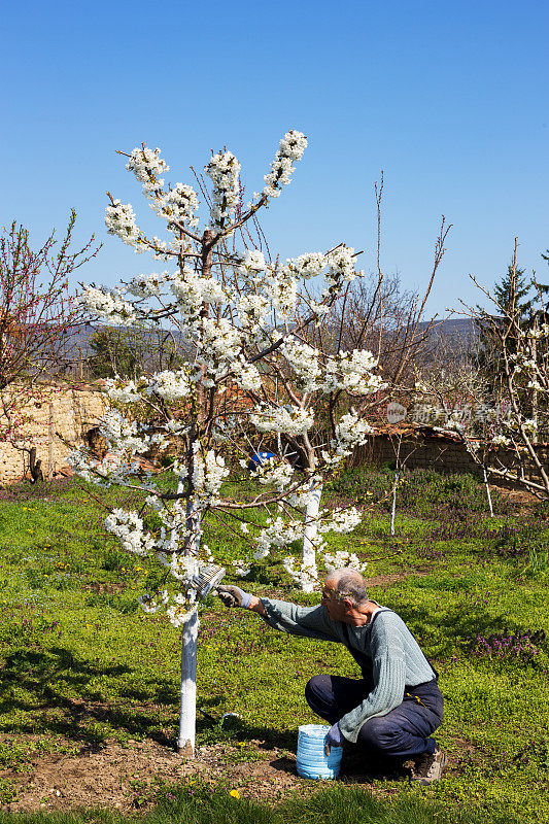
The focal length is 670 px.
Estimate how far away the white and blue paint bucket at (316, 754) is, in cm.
403.9
